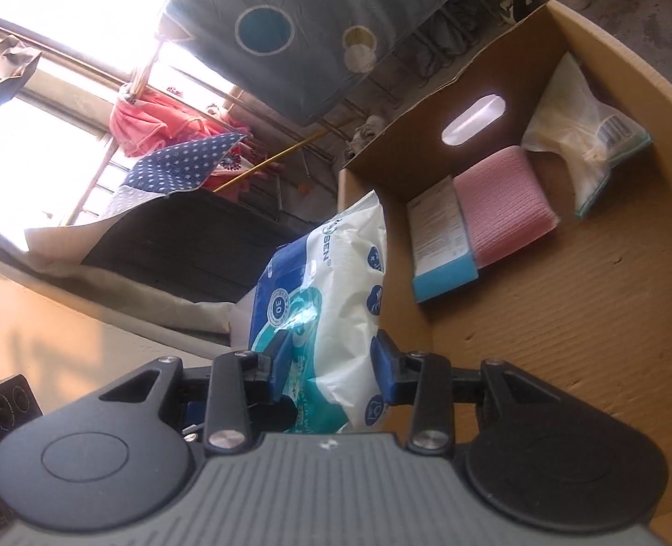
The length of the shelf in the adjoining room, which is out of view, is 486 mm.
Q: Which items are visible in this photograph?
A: A gripper, a blue, white and teal plastic package, a cardboard box, a pink item, a white and blue packet, a translucent bag and some fabrics are visible.
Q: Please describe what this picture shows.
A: The picture shows a dark gripper around a plastic package beside an open cardboard box containing several items, with fabrics and metal bars in the background.
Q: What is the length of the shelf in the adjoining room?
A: The shelf in the adjoining room is 486 mm long.
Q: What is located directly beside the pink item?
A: A flat white packet with a blue edge is next to the pink item.
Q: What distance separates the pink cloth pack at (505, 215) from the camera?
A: 29.3 cm from the camera.
